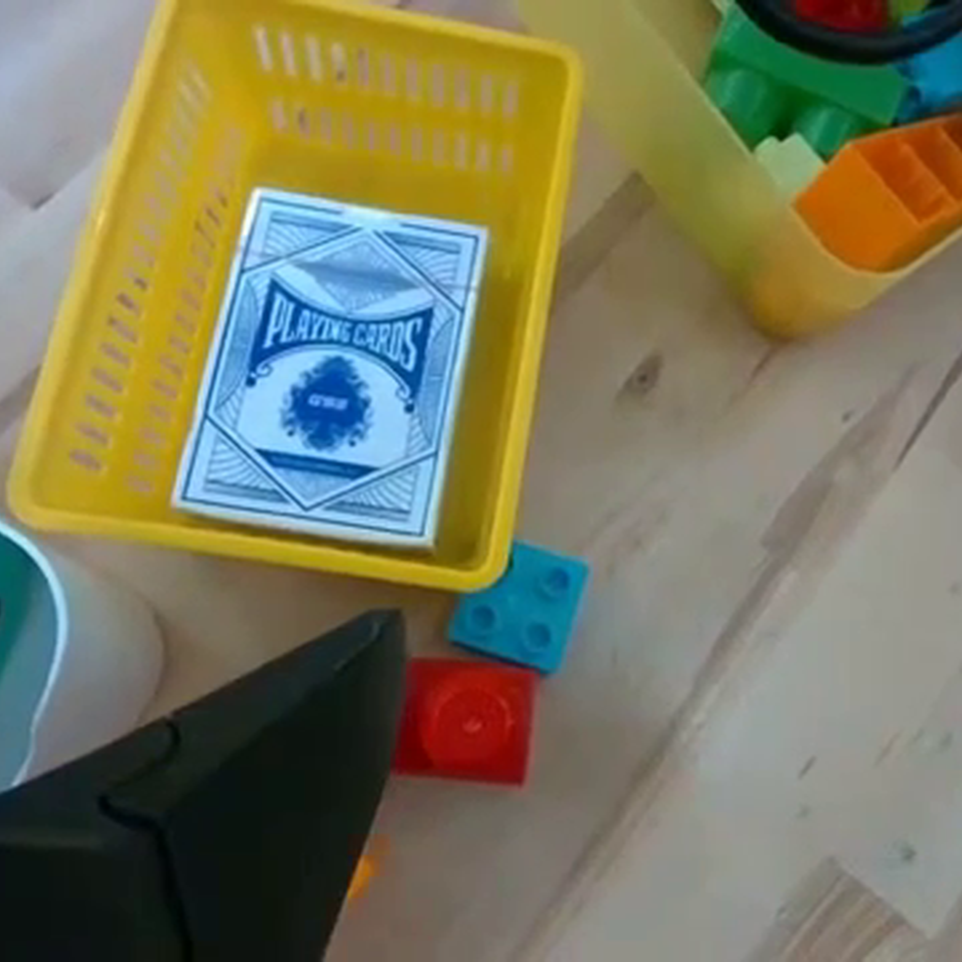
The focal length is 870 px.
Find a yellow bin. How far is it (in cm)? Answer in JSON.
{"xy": [351, 102], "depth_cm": 25.8}
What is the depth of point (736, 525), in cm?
27.4
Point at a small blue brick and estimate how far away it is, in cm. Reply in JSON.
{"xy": [952, 84], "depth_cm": 28.1}
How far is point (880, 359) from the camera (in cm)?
29.4
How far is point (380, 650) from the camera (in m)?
0.096
